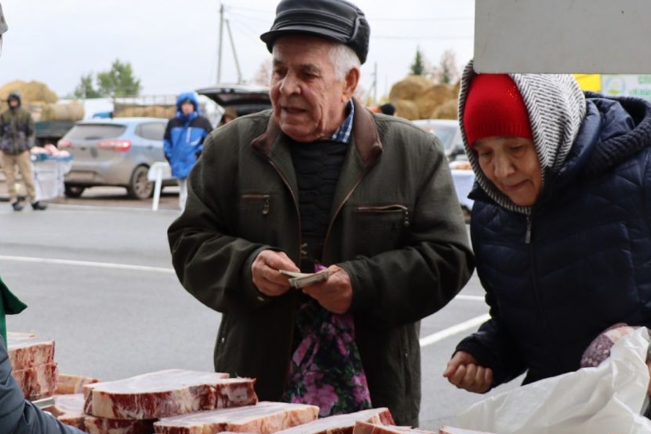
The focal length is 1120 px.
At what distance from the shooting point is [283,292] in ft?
9.42

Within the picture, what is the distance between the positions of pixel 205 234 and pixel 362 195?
18.2 inches

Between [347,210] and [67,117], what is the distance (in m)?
35.2

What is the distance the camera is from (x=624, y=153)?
8.70ft

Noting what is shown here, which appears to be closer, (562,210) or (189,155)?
(562,210)

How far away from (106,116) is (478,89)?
28.4 m

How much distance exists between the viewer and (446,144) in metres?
18.1

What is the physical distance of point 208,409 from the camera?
7.68ft

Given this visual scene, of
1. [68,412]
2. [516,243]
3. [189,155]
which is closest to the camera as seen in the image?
[68,412]

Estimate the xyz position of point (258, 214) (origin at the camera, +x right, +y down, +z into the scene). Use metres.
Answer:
(-0.19, -0.01, 3.11)

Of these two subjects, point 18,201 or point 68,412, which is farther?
point 18,201

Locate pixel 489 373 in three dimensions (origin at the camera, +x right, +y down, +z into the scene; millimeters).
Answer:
(420, 403, 2872)

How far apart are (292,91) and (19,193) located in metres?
16.3

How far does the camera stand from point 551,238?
270 centimetres

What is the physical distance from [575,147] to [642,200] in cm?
20

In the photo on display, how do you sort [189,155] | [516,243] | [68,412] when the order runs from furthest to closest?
[189,155] > [516,243] > [68,412]

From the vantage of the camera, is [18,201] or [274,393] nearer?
[274,393]

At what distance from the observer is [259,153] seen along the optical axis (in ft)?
10.3

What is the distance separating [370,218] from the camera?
3.08 metres

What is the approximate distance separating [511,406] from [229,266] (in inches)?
35.9

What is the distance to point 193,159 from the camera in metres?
17.5

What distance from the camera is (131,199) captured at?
2017 cm

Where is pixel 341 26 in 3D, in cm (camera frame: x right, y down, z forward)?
(4, -50, 300)
